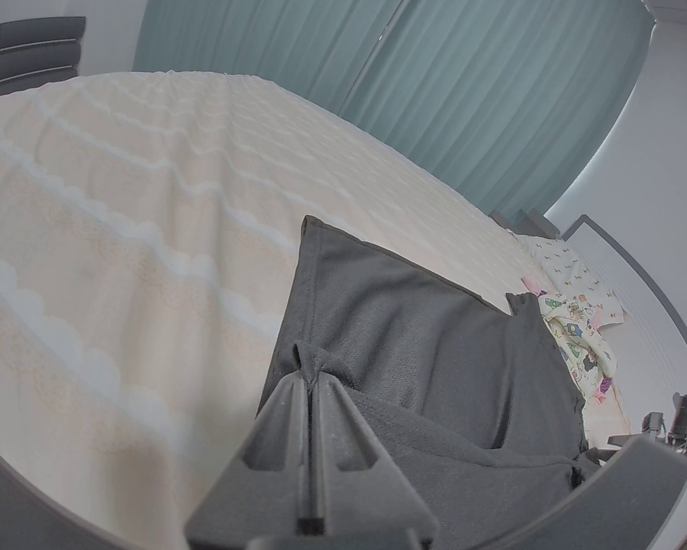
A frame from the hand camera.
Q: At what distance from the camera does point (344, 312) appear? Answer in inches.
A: 6.5 inches
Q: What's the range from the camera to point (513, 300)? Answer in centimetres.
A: 42.4 centimetres
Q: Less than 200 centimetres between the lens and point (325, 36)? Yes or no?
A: Yes
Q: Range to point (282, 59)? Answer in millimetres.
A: 1074 millimetres
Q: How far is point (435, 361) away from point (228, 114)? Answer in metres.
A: 0.462 metres
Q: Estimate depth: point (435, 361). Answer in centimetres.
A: 19.0 centimetres
